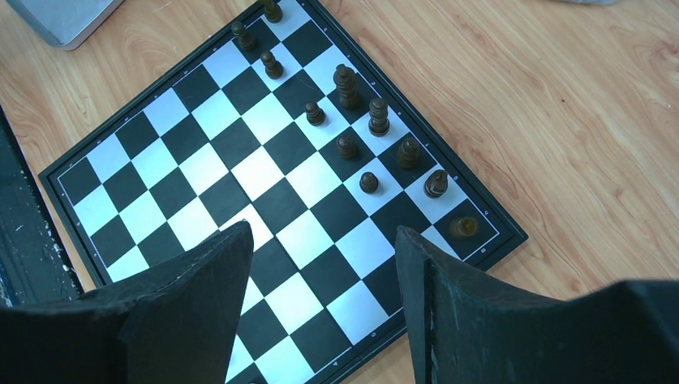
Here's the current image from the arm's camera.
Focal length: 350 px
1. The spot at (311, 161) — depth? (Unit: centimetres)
29.7 cm
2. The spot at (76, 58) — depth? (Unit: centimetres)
37.7 cm
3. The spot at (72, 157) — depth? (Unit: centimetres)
33.3 cm
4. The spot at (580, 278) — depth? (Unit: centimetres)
27.3 cm
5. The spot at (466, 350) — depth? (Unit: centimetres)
6.8 cm
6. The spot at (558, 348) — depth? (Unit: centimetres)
4.5 cm
